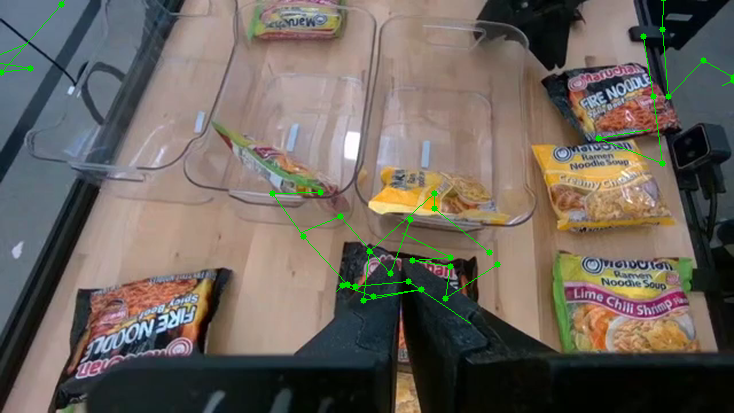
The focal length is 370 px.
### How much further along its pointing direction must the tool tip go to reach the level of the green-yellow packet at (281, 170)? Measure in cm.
22 centimeters

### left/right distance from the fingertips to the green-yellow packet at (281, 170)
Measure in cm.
9 centimeters to the left

